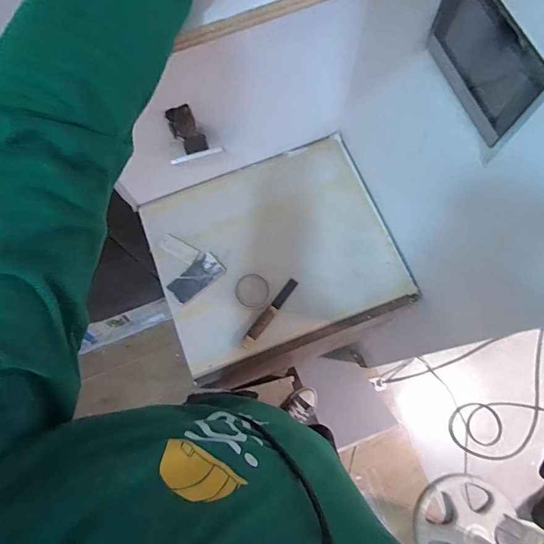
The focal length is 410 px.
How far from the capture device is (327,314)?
1.005 metres

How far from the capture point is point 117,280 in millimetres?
1873

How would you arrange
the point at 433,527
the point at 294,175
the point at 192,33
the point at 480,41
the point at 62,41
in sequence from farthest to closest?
the point at 433,527 > the point at 294,175 > the point at 480,41 > the point at 192,33 > the point at 62,41

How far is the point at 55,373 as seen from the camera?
257 millimetres

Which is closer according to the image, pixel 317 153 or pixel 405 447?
pixel 317 153

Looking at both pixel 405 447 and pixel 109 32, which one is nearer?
pixel 109 32

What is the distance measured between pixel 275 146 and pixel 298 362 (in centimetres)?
102.5

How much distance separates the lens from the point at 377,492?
5.846 ft

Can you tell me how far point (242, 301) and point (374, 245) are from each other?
365 mm

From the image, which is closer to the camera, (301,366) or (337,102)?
(337,102)

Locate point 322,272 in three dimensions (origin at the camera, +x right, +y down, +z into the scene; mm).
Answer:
(127, 2, 1026)

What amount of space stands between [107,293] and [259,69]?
1334 millimetres

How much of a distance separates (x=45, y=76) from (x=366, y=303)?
34.12 inches

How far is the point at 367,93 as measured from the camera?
0.958 meters

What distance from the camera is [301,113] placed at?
1034 mm

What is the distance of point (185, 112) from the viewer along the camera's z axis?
2.790 feet

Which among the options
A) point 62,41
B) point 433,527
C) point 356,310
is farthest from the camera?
point 433,527

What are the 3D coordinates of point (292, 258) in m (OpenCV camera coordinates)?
(0.051, -0.034, 1.033)

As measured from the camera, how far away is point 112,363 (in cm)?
198.8

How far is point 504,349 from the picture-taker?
1.777 meters

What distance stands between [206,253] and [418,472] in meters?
1.465

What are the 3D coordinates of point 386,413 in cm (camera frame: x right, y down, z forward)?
(50.6, 62.7, 180.5)

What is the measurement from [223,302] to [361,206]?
42.9 cm
